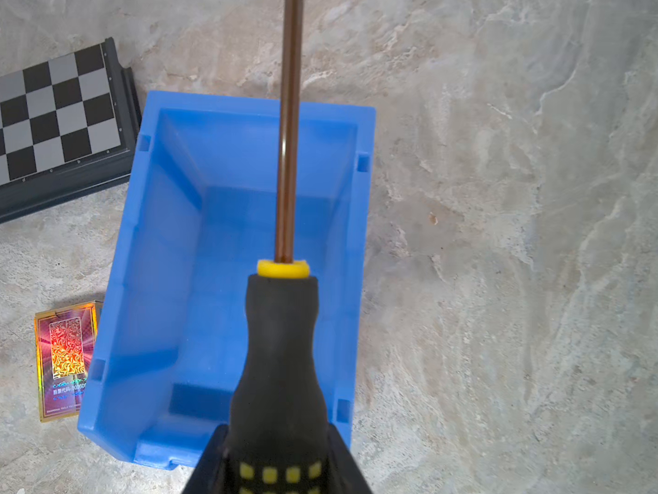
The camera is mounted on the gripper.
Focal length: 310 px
Measured from the camera, the screwdriver at x=282, y=350 is 7.2cm away.
Measured from the camera, the bin at x=140, y=253 is 18.9cm away.
Measured from the camera, the spot at pixel x=4, y=358 is 24.6cm away.
Measured from the camera, the spot at pixel x=635, y=196 is 33.8cm away.
